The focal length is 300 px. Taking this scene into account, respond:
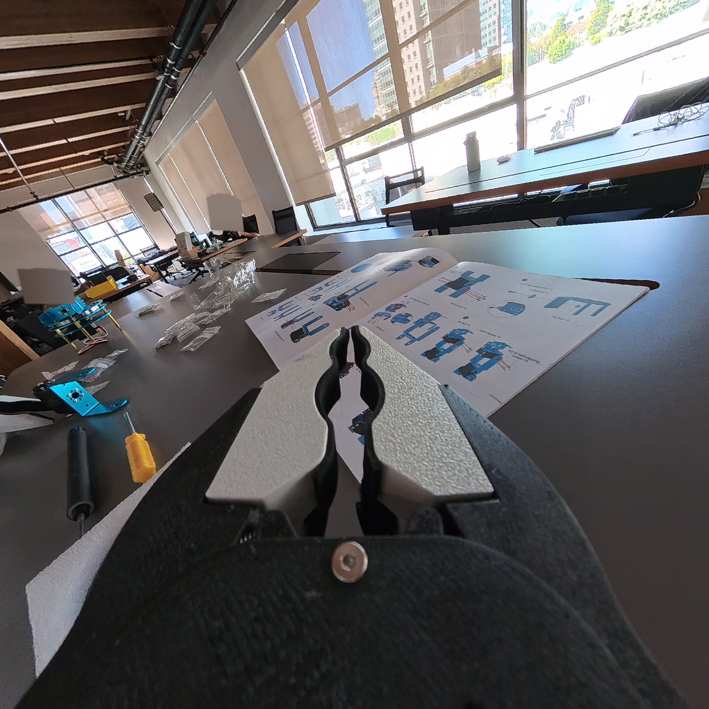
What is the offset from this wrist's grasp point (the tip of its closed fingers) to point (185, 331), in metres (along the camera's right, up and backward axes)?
(-0.303, 0.028, -0.383)

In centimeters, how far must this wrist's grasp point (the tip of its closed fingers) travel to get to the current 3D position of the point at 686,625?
16.5

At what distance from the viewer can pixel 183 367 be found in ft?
1.381

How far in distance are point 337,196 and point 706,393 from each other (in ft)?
17.436

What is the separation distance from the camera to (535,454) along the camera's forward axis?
16.6 centimetres

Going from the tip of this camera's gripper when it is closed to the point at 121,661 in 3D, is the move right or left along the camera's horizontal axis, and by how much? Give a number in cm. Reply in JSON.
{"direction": "left", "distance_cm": 3.0}

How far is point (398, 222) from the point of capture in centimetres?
286.6

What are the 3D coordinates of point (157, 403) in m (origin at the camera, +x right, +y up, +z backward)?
(-0.237, -0.058, -0.358)

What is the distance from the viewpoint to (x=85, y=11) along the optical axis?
10.352 ft

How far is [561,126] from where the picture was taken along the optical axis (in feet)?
8.441

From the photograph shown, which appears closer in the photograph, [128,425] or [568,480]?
[568,480]

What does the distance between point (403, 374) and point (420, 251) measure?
0.394 meters

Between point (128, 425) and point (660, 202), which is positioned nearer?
point (128, 425)

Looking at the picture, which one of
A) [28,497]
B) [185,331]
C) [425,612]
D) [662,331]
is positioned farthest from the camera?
[185,331]

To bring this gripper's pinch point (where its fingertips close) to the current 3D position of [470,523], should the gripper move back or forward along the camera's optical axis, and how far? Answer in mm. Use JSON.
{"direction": "back", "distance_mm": 94}

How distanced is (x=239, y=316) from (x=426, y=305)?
348 millimetres

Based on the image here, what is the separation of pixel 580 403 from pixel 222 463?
0.671 ft

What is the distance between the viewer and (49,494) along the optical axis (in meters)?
0.276

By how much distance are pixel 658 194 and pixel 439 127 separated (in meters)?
3.123

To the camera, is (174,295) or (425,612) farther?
(174,295)

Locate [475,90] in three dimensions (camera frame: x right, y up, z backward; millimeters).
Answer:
(1147, 2505, -2820)

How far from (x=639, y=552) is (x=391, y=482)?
0.129 meters

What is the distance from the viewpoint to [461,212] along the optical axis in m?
1.290

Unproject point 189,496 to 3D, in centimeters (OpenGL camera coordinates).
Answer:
(-3.6, -3.1, -6.4)

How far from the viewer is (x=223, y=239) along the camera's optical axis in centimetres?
452.7

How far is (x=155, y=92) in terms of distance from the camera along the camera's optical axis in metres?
4.584

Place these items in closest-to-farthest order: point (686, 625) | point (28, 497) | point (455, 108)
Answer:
1. point (686, 625)
2. point (28, 497)
3. point (455, 108)
